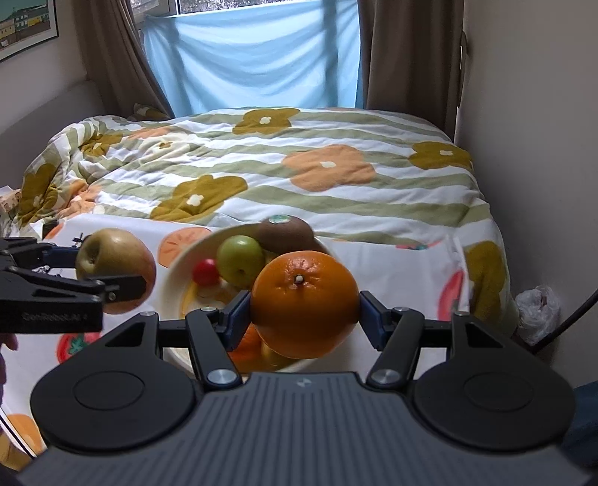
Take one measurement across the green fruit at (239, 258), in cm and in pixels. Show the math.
Actual size: about 5.4 cm
Edge pixels: (226, 280), (253, 238)
Size in pixels = sqrt((253 - 226)^2 + (280 - 238)^2) = 50 px
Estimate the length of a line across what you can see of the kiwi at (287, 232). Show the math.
Actual size: about 6.1 cm
Edge pixels: (255, 237), (312, 230)
Size in pixels = sqrt((312 - 255)^2 + (237 - 230)^2) = 57 px
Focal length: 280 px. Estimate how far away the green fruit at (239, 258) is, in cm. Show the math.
Distance from the camera = focal length * actual size / size in pixels = 280 * 5.4 / 50 = 30.2 cm
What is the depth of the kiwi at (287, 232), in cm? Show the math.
Distance from the camera = focal length * actual size / size in pixels = 280 * 6.1 / 57 = 30.0 cm
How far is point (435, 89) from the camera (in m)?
1.132
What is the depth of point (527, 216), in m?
0.641
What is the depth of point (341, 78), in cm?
136.2
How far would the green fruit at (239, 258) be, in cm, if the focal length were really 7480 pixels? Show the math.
Distance from the camera = focal length * actual size / size in pixels = 7480 * 5.4 / 50 = 807.8 cm
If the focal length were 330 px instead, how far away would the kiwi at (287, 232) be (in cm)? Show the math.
Distance from the camera = focal length * actual size / size in pixels = 330 * 6.1 / 57 = 35.3 cm
